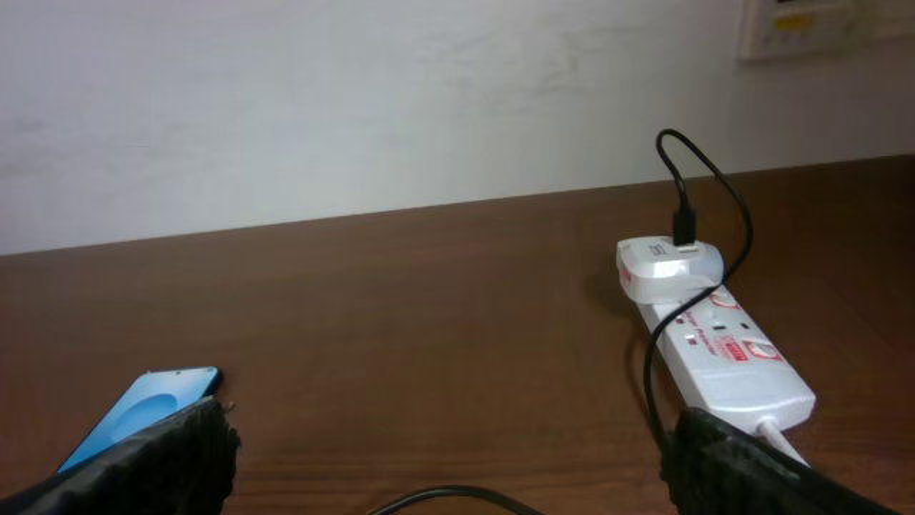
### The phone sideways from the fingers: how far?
Left 226 millimetres.

